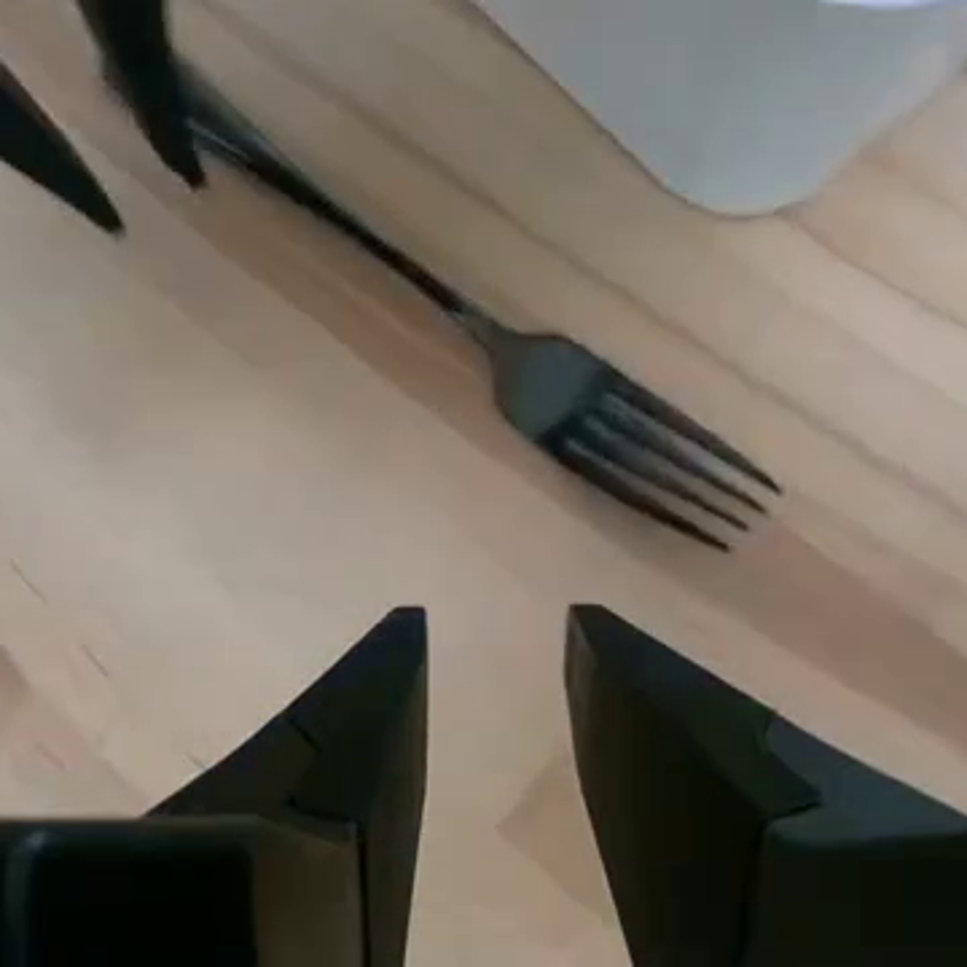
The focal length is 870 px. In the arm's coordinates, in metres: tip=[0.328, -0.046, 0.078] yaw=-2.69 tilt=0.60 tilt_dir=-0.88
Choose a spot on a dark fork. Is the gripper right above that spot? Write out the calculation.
Dark fork: pixel (605, 417)
Where the gripper would land: (532, 659)
Offset right in the image ≈ 0.019 m
Offset up in the image ≈ 0.054 m
Image right, in the arm's axes = (cos(yaw), sin(yaw)) = (cos(-2.69), sin(-2.69)) = (-0.900, -0.436)
Image up, in the arm's axes = (-sin(yaw), cos(yaw)) = (0.436, -0.900)
Move = offset right × image right + offset up × image up = 0.019 × (-0.900, -0.436) + 0.054 × (0.436, -0.900) = (0.006, -0.057) m
New position = tip + move = (0.328, -0.046) + (0.006, -0.057) = (0.334, -0.103) m
Length of the move = √(0.006² + (-0.057)²) = 0.057 m
Lined up (within 0.02 m)? 0.057 ≥ 0.02, so no
